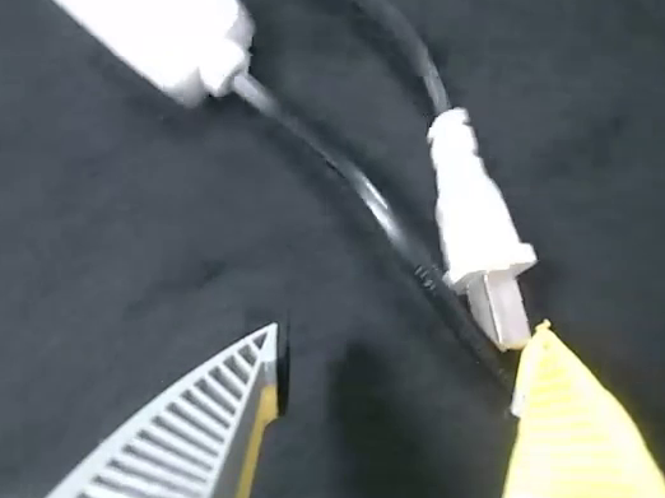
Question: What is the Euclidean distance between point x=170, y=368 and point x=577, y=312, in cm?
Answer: 9.7 cm

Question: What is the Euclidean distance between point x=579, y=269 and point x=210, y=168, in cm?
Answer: 9.4 cm

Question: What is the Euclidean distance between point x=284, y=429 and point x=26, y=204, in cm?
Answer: 9.9 cm

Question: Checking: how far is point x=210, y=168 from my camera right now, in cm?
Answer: 15.5 cm

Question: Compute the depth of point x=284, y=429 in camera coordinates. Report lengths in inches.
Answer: 5.4 in

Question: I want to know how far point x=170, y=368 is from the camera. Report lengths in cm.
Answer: 14.6 cm

